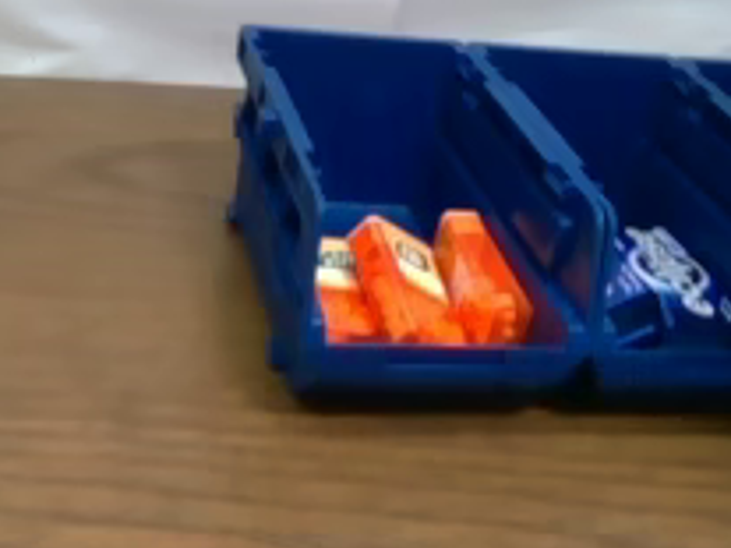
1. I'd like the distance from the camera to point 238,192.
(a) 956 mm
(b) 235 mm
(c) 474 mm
c
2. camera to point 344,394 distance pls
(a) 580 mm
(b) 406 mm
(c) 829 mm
b
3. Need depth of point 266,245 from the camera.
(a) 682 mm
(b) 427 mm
b
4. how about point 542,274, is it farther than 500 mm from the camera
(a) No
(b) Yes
a
